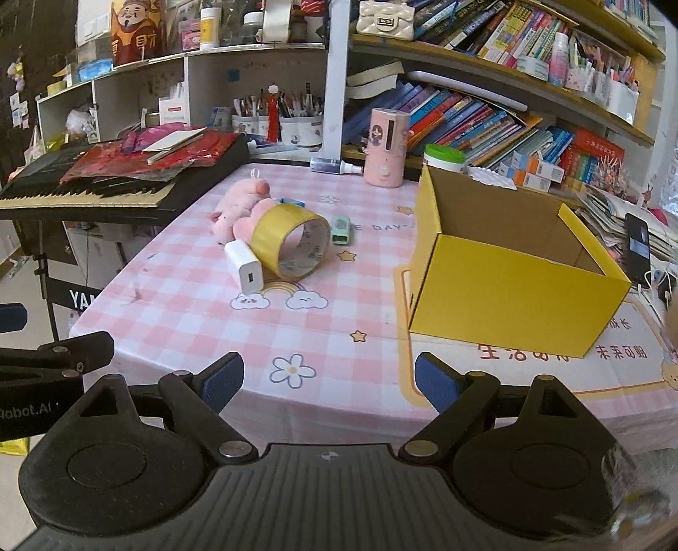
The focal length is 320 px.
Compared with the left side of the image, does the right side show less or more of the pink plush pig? less
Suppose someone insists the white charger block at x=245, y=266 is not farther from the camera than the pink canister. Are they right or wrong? right
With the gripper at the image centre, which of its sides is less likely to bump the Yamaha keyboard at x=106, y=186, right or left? right
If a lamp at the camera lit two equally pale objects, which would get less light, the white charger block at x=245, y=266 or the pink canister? the pink canister
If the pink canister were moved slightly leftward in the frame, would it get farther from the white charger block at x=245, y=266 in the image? no
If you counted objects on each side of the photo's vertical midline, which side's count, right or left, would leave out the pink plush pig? right
